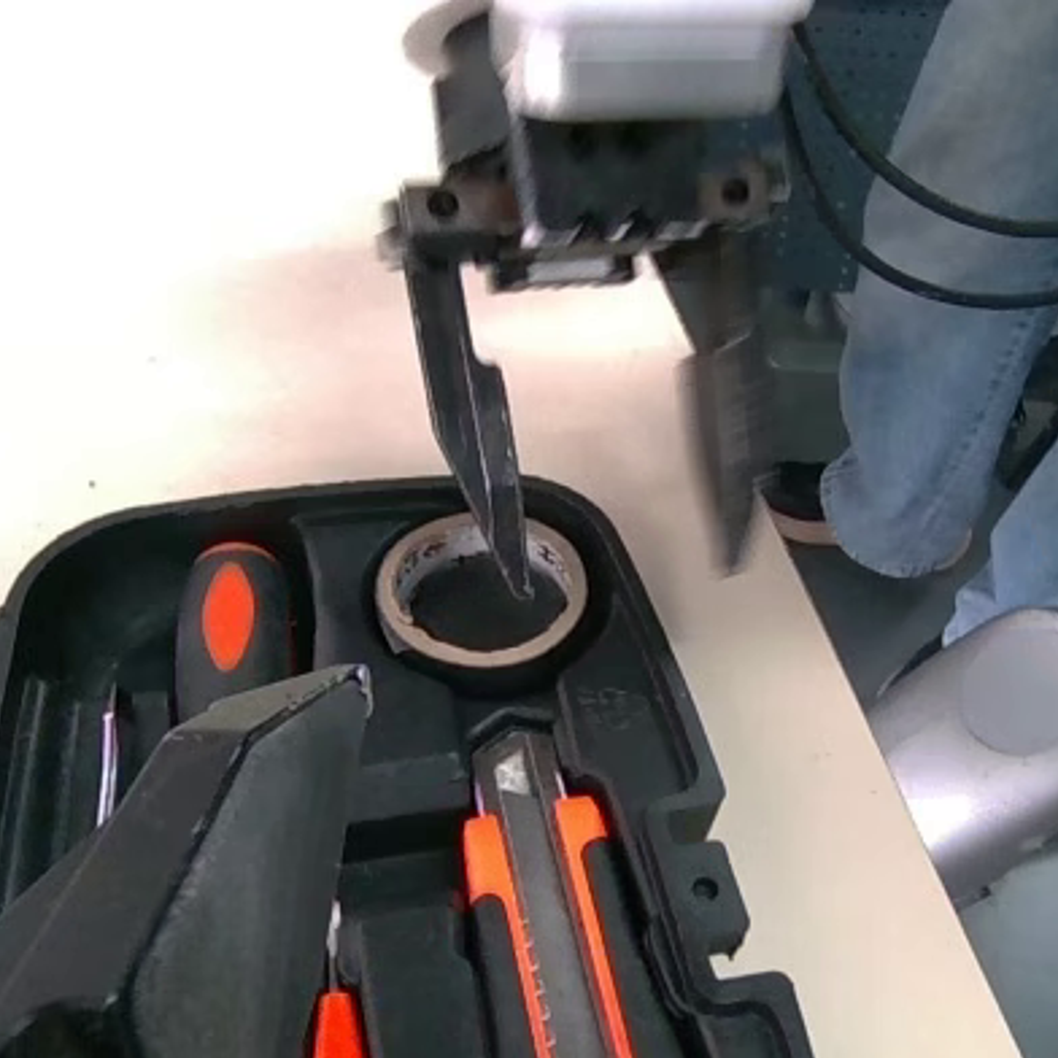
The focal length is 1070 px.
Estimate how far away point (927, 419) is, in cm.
95.4
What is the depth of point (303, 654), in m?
0.247
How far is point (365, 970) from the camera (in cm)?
19.1
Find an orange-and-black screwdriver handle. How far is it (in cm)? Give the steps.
Position in the image: (230, 635)
Edges: (176, 631), (290, 631)
Apparent size = 290 - 176 = 114 px
Physical size ≈ 2.4 cm
Depth = focal length * physical size / apparent size = 1070 * 2.4 / 114 = 22.5 cm
